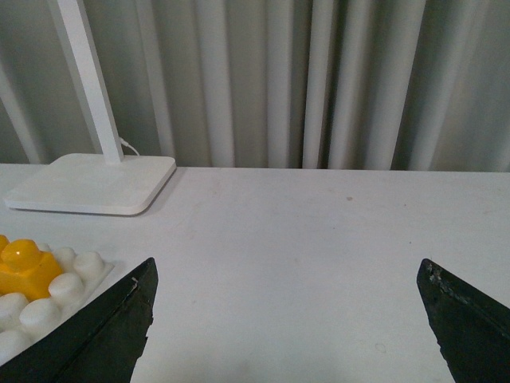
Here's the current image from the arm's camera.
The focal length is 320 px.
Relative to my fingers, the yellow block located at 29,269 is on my left.
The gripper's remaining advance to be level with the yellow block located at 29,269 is 117 millimeters.
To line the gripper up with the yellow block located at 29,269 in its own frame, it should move 195 millimeters to the left and 113 millimeters down.
